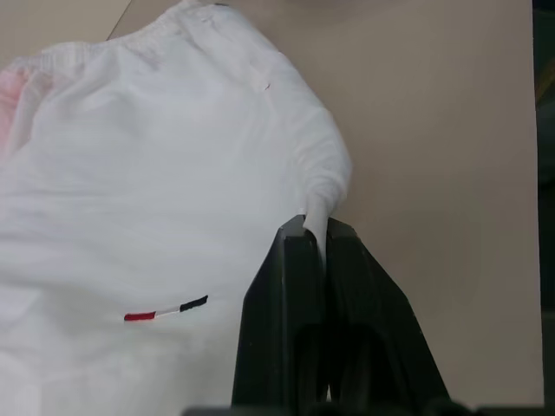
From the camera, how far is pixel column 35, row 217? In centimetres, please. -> Around 22.6 cm.
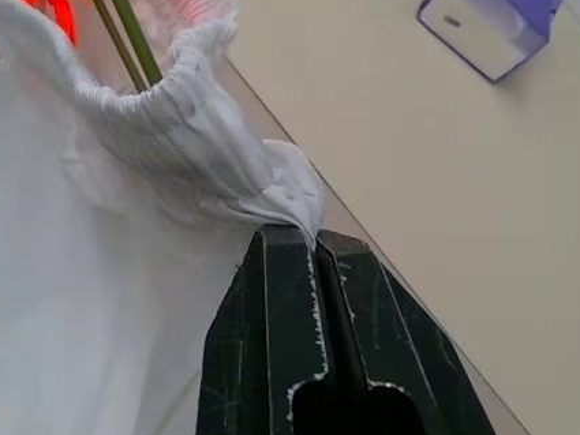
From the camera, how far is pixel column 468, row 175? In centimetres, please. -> Around 41.2 cm.
